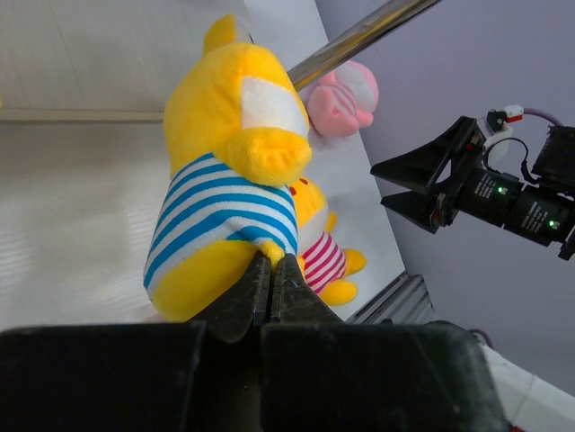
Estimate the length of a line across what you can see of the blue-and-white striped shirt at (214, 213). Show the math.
True span: about 6.3 cm
Edge pixels: (154, 231), (289, 192)
Span in pixels = sqrt((289 - 154)^2 + (231 - 192)^2) = 141 px
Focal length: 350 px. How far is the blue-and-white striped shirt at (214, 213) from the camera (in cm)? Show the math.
Distance from the camera = focal length * true span / span in pixels = 350 * 6.3 / 141 = 15.6 cm
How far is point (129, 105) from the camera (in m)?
0.27
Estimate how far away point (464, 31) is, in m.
0.64
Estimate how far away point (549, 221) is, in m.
0.37
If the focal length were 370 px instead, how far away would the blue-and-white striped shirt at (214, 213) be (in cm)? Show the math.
Distance from the camera = focal length * true span / span in pixels = 370 * 6.3 / 141 = 16.5 cm
